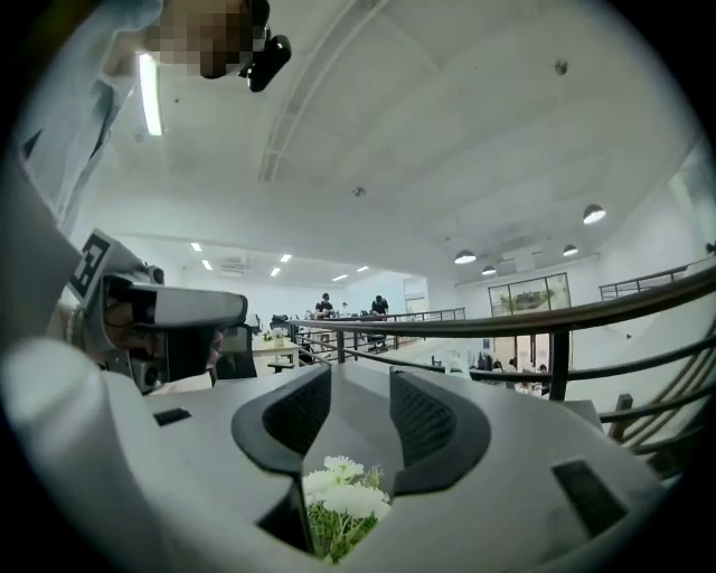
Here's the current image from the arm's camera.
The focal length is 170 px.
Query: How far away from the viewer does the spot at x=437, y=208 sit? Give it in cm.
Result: 394.7
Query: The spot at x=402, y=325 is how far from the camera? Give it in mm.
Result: 915
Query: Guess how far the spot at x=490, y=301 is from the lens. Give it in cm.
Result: 596.5
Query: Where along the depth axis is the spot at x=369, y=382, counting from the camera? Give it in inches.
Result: 30.8
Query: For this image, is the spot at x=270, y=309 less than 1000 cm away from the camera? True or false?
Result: true
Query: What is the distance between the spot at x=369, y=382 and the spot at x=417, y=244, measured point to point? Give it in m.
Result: 4.966
